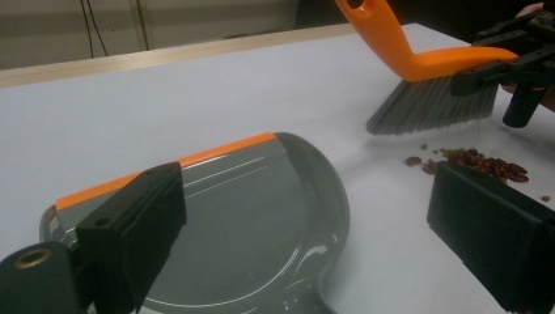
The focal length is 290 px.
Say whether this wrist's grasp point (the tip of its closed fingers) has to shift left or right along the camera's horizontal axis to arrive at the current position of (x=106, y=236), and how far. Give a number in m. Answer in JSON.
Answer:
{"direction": "left", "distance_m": 0.043}

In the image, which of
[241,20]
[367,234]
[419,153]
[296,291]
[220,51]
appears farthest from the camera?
[241,20]

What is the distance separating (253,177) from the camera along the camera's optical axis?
22.8cm

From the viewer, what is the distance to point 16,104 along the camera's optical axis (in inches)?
10.70

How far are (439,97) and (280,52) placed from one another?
245mm

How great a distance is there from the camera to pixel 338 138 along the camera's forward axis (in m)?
0.285

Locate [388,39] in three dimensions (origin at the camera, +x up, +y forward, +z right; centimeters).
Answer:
(8.4, 20.3, 7.9)

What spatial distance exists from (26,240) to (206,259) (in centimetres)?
11.2

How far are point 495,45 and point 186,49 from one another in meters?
0.406

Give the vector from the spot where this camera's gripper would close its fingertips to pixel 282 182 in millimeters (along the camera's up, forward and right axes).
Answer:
(-13, 115, -6)

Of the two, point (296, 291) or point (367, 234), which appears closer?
point (296, 291)

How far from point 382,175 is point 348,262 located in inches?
3.76

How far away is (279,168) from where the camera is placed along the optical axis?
239 millimetres

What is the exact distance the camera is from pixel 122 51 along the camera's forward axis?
4.192 feet

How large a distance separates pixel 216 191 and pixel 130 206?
0.496ft

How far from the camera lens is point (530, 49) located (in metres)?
0.259

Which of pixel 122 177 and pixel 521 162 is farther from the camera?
pixel 521 162

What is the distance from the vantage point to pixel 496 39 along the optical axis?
0.261 meters

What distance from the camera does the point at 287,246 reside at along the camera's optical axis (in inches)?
7.38

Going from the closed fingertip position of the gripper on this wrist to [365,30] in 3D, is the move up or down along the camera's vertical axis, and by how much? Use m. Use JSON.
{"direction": "up", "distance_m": 0.096}

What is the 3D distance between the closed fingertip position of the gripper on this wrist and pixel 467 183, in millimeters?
57

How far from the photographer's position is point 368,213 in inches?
8.50

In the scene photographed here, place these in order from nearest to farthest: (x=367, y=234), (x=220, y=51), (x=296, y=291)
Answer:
(x=296, y=291), (x=367, y=234), (x=220, y=51)

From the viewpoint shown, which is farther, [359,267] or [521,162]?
[521,162]

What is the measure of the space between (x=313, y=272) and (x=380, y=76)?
32.2 cm

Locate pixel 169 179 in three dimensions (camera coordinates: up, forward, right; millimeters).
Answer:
(-6, 78, -30)

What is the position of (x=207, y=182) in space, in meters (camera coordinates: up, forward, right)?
(-0.019, 0.218, -0.054)
